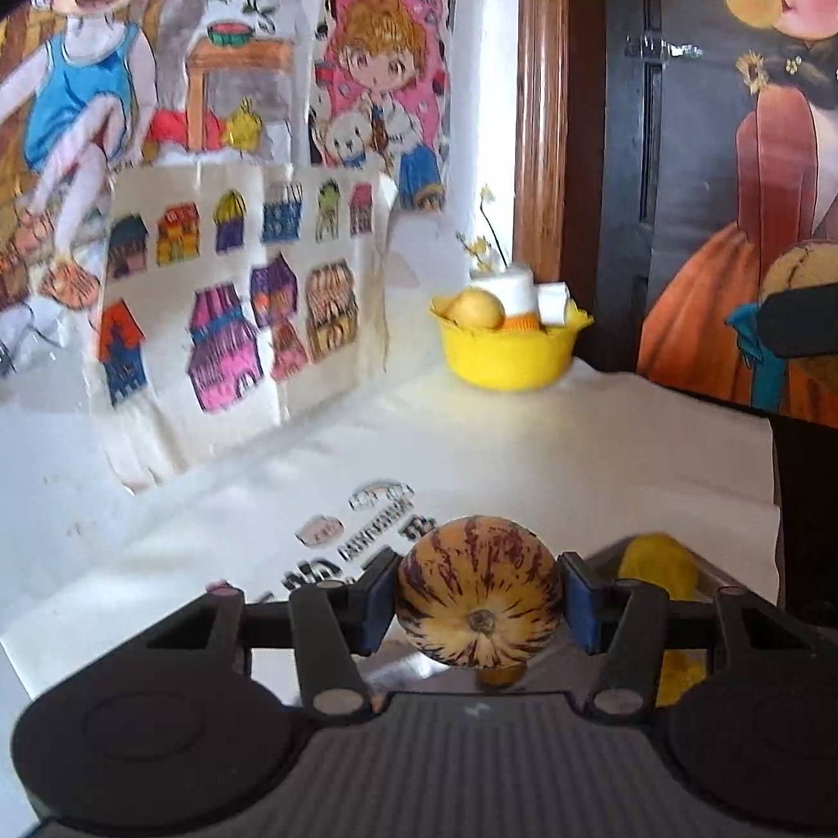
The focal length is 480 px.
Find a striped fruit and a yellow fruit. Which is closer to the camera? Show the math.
Striped fruit: pixel (479, 586), depth ≈ 12.6 cm
Yellow fruit: pixel (475, 309), depth ≈ 53.4 cm
Depths: 12.6 < 53.4
Closer to the camera: striped fruit
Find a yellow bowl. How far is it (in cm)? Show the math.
Location: (490, 359)
Endpoints: (442, 342), (573, 349)
Apparent size = sqrt((573 - 442)^2 + (349 - 342)^2) = 131 px
Physical size ≈ 16.6 cm
Distance from the camera = focal length * physical size / apparent size = 480 * 16.6 / 131 = 60.8 cm
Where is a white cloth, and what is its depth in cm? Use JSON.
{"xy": [594, 461], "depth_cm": 48.5}
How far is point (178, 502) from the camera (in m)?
0.374
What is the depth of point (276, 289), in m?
0.410
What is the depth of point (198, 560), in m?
0.328
